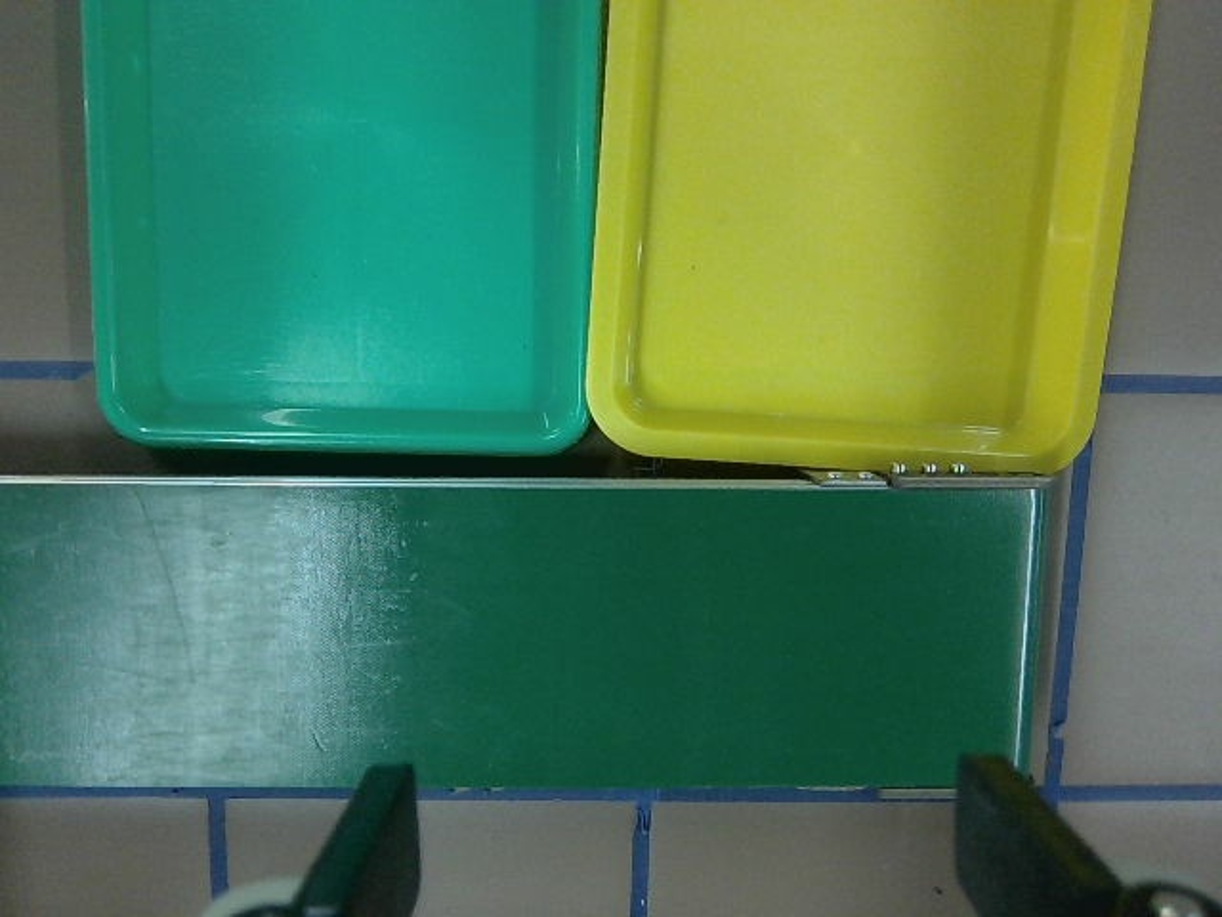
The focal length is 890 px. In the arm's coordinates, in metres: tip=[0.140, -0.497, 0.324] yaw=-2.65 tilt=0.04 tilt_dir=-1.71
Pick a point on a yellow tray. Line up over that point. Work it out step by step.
Yellow tray: at (863, 195)
Going straight down, the gripper lands at: (631, 536)
Offset right in the image ≈ 0.129 m
Offset up in the image ≈ 0.166 m
Image right, in the arm's axes = (cos(yaw), sin(yaw)) = (cos(-2.65), sin(-2.65)) = (-0.882, -0.472)
Image up, in the arm's axes = (-sin(yaw), cos(yaw)) = (0.472, -0.882)
Move = offset right × image right + offset up × image up = 0.129 × (-0.882, -0.472) + 0.166 × (0.472, -0.882) = (-0.035, -0.207) m
Target = tip + move = (0.140, -0.497) + (-0.035, -0.207) = (0.105, -0.704) m
Length of the move = √((-0.035)² + (-0.207)²) = 0.210 m
Lined up before the move (within 0.02 m)? 0.210 ≥ 0.02, so no
